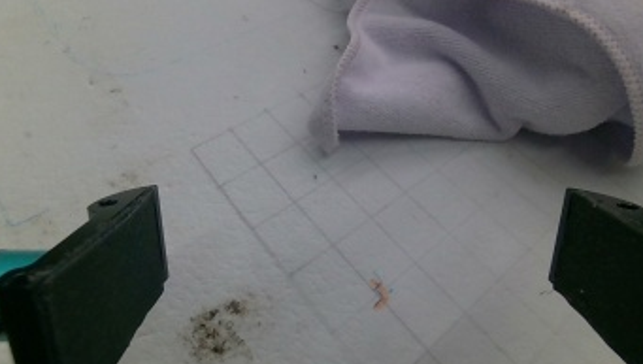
Say the depth of point (x=187, y=249). (in inches) Number only.
Answer:
5.7
What depth would a depth sensor at the camera report for point (x=532, y=78) in inches? Number only.
Answer:
6.6
Depth of point (x=268, y=351) from the viewer in inches? Number only.
Answer:
5.0
Give the depth of point (x=102, y=287) relative to the camera. (in inches) Number only.
Answer:
2.7
the depth at point (x=215, y=65) in inches? Number only.
Answer:
8.1
What's the camera depth reading for point (x=427, y=48) in inches? Number only.
Answer:
7.2
